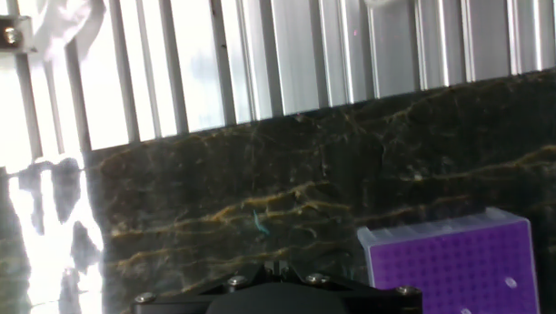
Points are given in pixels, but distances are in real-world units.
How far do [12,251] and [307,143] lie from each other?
26.0 centimetres

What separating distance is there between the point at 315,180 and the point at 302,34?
0.12 meters

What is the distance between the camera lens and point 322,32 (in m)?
0.34

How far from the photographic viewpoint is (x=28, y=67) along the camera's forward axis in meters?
0.33

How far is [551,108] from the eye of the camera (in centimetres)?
34.2

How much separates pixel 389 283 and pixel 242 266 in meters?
0.12

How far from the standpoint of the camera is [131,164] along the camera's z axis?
34.0 cm

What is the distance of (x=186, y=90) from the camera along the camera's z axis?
0.34 meters

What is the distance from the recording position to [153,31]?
1.092ft

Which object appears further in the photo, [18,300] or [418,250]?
[18,300]

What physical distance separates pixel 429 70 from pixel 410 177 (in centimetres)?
9.1

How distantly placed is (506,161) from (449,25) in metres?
0.12

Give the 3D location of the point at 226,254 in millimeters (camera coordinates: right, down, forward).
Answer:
(-43, 82, 348)

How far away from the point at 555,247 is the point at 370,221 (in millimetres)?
163

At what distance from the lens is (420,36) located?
13.29 inches

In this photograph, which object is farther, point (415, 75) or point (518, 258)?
point (415, 75)

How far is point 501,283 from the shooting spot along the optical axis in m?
0.31

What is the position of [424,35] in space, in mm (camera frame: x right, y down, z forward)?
(121, -100, 338)

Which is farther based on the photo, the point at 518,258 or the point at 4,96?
the point at 4,96

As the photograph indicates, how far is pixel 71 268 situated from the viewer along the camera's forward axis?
0.35 m

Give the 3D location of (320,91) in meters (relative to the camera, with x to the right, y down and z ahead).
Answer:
(0.035, -0.054, 0.340)
